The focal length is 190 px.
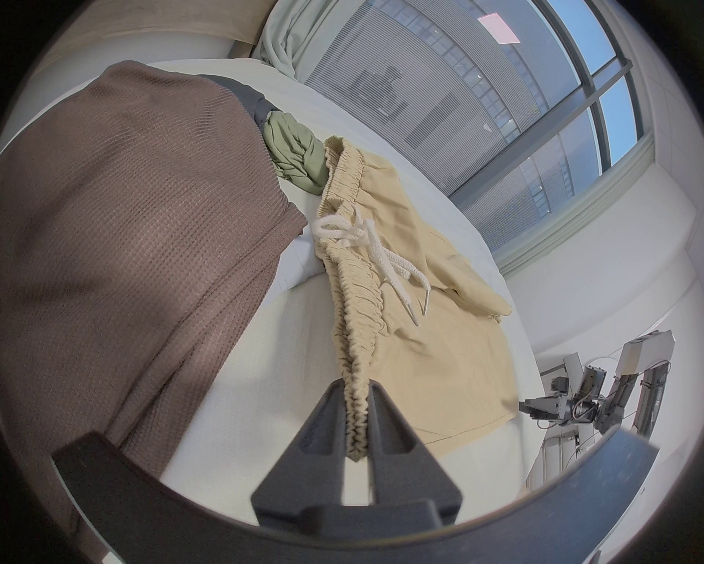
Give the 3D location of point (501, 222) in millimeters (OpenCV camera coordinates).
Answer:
(1313, -538, 1364)

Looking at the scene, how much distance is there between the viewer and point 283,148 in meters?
0.183

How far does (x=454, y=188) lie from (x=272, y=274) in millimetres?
1636

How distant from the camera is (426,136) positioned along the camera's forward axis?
3.251 feet

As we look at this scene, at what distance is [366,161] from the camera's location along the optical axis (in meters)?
0.192

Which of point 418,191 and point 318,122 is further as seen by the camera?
point 418,191

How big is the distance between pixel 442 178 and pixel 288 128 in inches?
56.25

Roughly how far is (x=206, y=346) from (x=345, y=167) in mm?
193

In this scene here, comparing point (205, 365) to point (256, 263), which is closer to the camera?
point (205, 365)

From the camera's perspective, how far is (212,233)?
0.275 ft

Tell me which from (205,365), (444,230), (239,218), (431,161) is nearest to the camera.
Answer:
(205,365)

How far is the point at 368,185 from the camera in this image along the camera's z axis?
0.607ft

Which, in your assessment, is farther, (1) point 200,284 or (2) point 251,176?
(2) point 251,176

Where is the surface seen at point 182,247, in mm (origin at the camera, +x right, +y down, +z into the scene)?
(-82, -18, 73)

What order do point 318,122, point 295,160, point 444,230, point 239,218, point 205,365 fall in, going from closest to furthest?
point 205,365, point 239,218, point 295,160, point 318,122, point 444,230

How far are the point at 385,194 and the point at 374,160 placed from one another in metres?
0.054

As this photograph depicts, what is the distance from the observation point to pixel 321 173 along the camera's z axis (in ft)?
0.673

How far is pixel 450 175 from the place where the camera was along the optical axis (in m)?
1.205

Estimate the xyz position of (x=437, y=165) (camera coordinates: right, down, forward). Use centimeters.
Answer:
(61.4, -84.0, 115.2)

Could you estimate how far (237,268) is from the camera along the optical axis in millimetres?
91

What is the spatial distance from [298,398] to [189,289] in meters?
0.086

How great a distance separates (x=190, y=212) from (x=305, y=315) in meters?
0.099

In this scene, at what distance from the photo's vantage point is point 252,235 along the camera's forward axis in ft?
0.333
